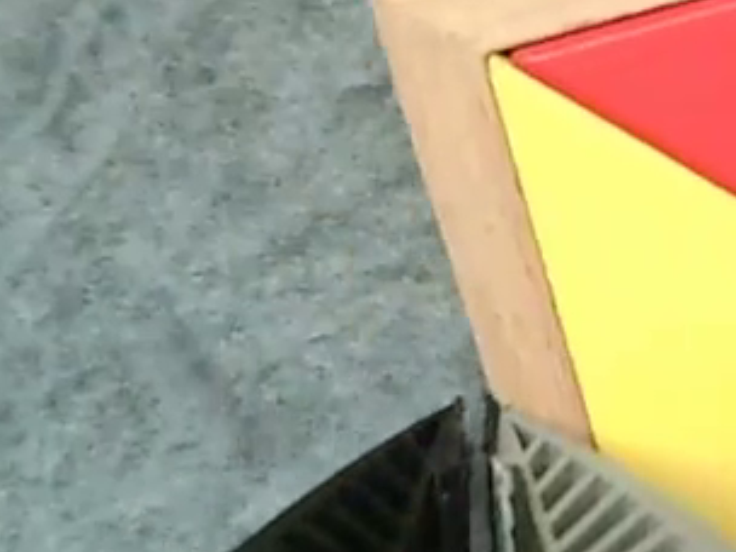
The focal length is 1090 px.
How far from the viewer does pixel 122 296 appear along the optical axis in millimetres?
125

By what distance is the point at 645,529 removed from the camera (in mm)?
101

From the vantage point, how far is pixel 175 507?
13.3 cm

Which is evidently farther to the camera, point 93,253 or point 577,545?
point 93,253

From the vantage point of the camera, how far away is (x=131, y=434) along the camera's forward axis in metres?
0.13

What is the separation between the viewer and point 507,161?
107 millimetres

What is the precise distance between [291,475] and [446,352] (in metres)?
0.02

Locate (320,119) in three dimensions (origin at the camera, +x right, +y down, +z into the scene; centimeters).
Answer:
(-0.5, -1.6, 11.4)

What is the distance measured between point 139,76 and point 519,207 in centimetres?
4.1

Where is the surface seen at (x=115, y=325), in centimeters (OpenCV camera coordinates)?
(-2.8, 0.5, 12.6)

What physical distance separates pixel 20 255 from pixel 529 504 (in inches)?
2.40

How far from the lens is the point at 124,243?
4.83 inches

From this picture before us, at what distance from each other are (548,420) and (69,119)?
2.33 inches

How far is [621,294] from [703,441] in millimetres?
18

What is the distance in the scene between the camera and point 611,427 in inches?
4.45

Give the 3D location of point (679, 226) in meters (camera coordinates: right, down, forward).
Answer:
(0.031, -0.005, 0.105)

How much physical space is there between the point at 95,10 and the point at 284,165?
0.077ft

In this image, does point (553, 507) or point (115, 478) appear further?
point (115, 478)

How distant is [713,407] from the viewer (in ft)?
0.36

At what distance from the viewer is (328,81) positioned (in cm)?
11.2
